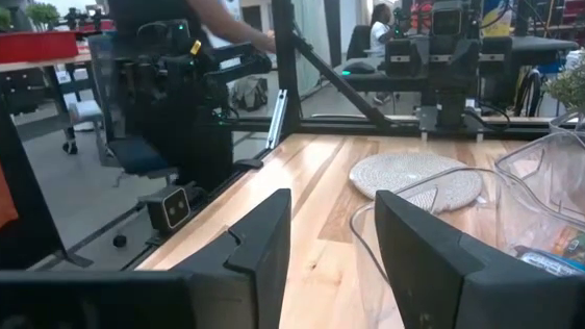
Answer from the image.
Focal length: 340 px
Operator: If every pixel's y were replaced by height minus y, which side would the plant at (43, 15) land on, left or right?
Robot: left
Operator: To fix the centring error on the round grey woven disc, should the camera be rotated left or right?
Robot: right
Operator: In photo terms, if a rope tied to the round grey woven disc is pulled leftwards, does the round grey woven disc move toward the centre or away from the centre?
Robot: toward the centre
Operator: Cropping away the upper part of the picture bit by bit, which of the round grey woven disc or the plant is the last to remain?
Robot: the round grey woven disc
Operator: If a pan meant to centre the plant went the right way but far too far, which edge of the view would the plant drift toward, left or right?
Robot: right
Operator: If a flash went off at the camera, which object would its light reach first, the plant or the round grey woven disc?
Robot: the round grey woven disc
